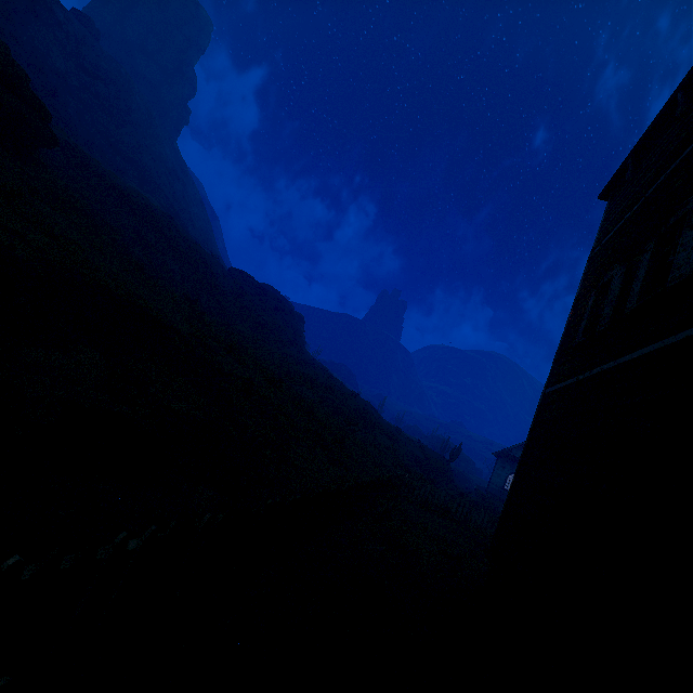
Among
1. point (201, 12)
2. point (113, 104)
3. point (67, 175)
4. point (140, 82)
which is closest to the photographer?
point (67, 175)

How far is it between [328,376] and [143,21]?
6358 centimetres

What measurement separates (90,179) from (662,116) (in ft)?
95.0

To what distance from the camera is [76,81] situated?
118 ft

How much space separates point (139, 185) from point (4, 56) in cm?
3037

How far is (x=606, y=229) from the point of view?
891 cm

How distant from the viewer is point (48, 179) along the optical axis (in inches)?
606

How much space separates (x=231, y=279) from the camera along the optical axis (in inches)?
1535

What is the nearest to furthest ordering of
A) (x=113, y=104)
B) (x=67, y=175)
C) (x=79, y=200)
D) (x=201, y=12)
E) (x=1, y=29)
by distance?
1. (x=79, y=200)
2. (x=67, y=175)
3. (x=1, y=29)
4. (x=113, y=104)
5. (x=201, y=12)

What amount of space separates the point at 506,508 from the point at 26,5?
50.4 meters

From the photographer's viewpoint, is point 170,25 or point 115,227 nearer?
point 115,227

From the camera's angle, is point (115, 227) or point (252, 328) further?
point (252, 328)

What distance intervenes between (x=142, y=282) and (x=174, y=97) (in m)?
63.3

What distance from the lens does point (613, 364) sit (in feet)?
18.4

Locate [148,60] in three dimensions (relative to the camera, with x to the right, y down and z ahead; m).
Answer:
(-31.63, -45.85, 55.47)

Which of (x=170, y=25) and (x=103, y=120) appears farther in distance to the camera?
(x=170, y=25)

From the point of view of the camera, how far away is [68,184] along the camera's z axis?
1883cm

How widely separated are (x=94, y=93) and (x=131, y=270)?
127 ft

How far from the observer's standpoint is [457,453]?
38000mm

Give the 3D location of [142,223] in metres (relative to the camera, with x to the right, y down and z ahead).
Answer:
(-15.09, -9.08, 25.61)

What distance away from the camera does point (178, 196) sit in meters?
50.6

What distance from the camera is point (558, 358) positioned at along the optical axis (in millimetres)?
8641

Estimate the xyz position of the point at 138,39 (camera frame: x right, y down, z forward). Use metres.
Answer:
(-32.80, -48.31, 54.53)
